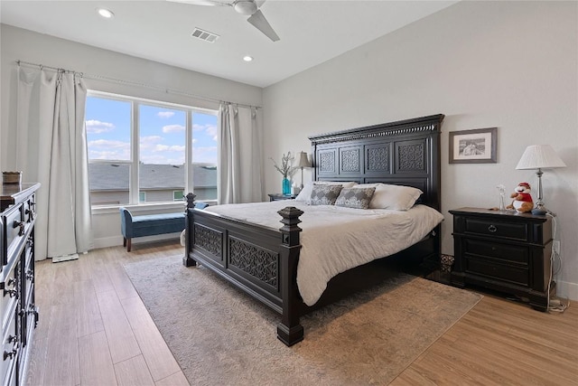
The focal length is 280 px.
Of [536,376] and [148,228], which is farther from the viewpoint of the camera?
[148,228]

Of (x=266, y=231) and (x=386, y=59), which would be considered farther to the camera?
(x=386, y=59)

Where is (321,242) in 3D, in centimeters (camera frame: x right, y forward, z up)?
(23, 201, -36)

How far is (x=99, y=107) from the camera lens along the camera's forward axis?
14.4 ft

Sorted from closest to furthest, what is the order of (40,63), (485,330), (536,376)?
(536,376)
(485,330)
(40,63)

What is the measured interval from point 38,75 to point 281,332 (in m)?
4.61

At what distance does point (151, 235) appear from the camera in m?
4.36

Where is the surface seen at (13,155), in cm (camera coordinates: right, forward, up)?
(-361, 362, 50)

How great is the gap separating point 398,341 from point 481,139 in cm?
234

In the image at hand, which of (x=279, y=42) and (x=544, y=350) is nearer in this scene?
(x=544, y=350)

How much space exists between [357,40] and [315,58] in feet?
2.68

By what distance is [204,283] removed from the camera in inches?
115

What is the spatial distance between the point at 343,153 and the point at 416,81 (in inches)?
53.8

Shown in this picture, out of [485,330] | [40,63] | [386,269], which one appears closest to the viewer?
[485,330]

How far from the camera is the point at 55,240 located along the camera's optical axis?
12.4ft

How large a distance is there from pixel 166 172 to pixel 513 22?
17.1 feet

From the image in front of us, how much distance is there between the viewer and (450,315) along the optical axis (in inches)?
88.0

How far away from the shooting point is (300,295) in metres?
1.91

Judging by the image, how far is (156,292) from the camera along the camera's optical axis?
2693mm

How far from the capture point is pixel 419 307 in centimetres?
236

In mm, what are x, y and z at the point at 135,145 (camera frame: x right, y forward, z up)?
(-2611, 4715, 801)

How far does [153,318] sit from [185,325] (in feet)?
1.02

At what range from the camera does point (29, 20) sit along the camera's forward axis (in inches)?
137
